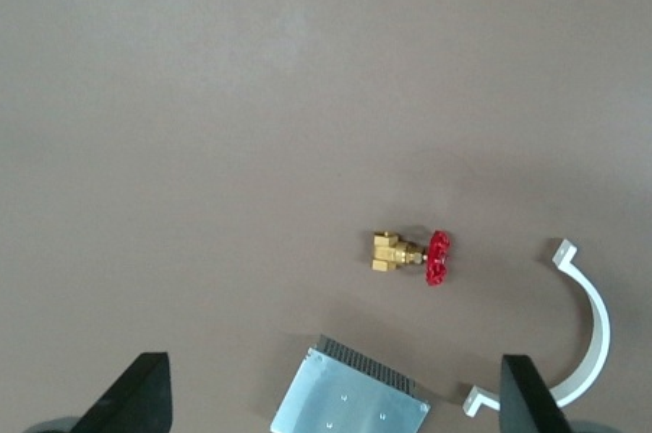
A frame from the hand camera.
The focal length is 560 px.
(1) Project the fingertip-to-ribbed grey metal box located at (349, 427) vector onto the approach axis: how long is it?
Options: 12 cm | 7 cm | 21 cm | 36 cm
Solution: 36 cm
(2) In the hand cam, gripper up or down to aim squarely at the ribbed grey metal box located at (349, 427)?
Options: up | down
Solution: down
